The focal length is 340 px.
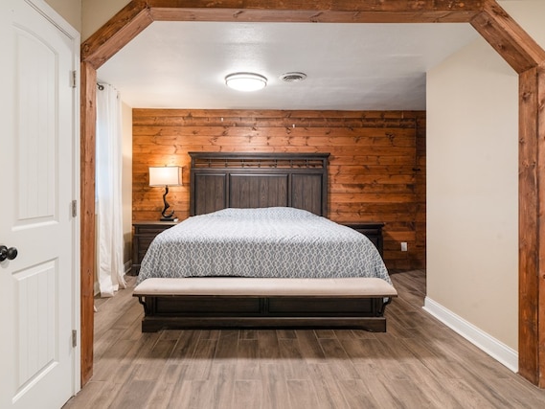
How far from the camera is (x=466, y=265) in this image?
2871mm

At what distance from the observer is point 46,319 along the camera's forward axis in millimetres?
1647

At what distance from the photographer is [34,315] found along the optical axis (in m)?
1.56

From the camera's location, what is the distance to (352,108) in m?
5.23

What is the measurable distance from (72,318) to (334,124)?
176 inches

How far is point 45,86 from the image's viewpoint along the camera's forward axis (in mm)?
1636

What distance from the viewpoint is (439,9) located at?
195 centimetres

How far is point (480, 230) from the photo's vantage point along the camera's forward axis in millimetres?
2701

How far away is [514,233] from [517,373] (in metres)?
0.90

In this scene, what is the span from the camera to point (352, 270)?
300cm

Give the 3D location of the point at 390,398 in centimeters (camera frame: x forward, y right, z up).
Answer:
(193, 67, -111)

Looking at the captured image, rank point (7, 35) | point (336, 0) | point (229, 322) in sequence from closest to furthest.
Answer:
point (7, 35), point (336, 0), point (229, 322)

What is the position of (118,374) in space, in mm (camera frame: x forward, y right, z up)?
(2130, -994, -1091)

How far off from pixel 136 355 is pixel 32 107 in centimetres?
176

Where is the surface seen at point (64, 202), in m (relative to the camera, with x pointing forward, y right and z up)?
(1.80, -1.14, 0.01)

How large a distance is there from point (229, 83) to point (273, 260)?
206 cm

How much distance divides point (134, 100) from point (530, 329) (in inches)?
194

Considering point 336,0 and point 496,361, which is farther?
point 496,361

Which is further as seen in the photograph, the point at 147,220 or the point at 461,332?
the point at 147,220

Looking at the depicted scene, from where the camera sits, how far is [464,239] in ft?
9.59

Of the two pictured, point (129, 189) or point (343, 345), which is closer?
point (343, 345)

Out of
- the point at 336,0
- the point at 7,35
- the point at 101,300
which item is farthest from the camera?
the point at 101,300

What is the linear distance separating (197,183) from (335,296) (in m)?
3.02
